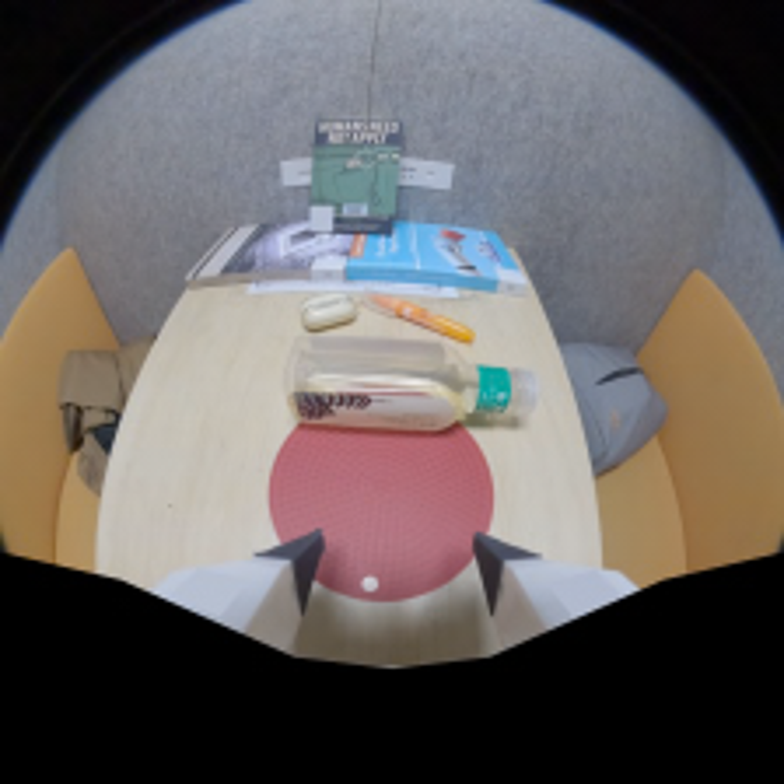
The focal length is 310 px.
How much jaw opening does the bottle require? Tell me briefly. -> Width-wise, the bottle comes in at 2.7 inches.
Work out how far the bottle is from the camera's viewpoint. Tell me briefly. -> The bottle lies at roughly 8.4 inches from the camera.
